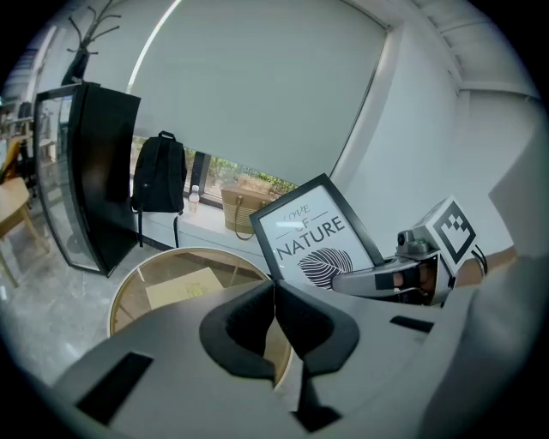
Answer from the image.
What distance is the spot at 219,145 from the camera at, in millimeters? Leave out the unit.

748

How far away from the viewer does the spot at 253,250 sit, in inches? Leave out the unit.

35.2

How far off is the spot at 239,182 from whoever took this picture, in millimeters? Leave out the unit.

1177

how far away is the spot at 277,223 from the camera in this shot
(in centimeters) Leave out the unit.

21.3

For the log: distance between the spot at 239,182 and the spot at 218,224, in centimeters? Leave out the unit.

49.5

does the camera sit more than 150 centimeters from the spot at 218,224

no

